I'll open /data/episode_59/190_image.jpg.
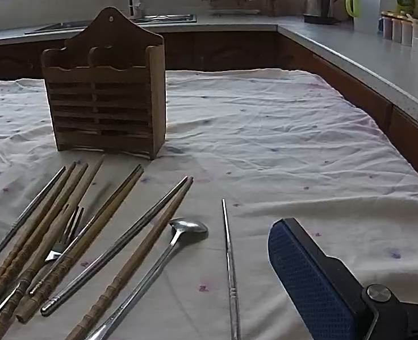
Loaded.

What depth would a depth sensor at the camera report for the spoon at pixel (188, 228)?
31cm
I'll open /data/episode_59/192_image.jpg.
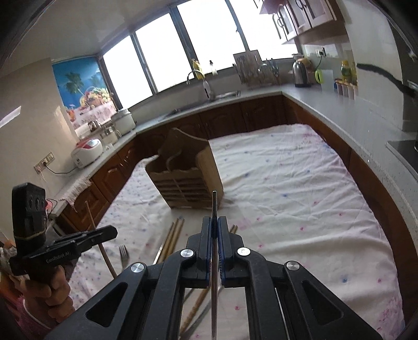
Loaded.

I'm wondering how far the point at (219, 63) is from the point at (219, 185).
182cm
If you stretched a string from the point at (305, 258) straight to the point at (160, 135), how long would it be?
152cm
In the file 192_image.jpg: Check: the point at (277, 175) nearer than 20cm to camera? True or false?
False
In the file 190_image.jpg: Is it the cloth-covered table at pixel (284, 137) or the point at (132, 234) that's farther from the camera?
The cloth-covered table at pixel (284, 137)
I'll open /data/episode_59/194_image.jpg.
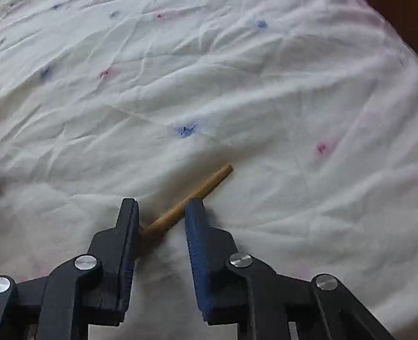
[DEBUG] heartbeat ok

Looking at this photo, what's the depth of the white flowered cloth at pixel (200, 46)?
18cm
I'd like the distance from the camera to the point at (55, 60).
19cm
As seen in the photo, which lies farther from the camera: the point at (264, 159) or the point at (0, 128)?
The point at (0, 128)
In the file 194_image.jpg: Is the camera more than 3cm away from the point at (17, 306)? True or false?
True
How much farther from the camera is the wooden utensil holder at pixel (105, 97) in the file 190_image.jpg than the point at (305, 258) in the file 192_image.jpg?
20cm
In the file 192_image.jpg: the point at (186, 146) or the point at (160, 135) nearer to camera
The point at (186, 146)
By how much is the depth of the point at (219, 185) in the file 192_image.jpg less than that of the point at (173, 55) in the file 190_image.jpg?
104cm
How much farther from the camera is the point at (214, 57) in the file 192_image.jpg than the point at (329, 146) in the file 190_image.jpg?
105cm
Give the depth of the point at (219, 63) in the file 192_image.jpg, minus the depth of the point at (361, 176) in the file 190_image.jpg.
116cm
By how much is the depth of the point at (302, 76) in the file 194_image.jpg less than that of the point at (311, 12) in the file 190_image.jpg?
125cm
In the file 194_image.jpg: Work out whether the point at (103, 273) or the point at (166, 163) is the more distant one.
The point at (166, 163)
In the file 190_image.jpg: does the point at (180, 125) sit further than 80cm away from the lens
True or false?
False
